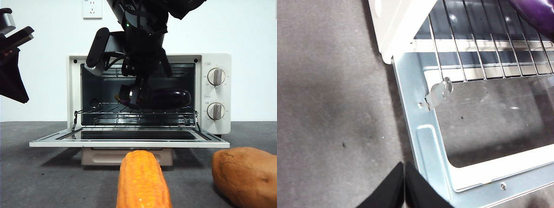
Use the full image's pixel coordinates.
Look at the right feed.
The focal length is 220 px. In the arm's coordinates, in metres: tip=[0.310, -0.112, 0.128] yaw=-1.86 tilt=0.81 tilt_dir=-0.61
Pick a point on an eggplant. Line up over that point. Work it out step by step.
Eggplant: at (540, 14)
Spot straight below the gripper: (373, 184)
Error right in the picture ≈ 0.171 m
Error up in the picture ≈ 0.186 m
Picture right, in the arm's axes = (cos(yaw), sin(yaw)) = (cos(-1.86), sin(-1.86)) = (-0.285, -0.958)
Picture up, in the arm's axes = (-sin(yaw), cos(yaw)) = (0.958, -0.285)
Move = error right * picture right + error up * picture up = 0.171 * (-0.285, -0.958) + 0.186 * (0.958, -0.285) = (0.129, -0.217) m
Target = tip + move = (0.310, -0.112) + (0.129, -0.217) = (0.439, -0.329) m
Distance to move = sqrt(0.129^2 + (-0.217)^2) = 0.252 m
Already lined up (within 0.02 m)? 0.252 >= 0.02, so no
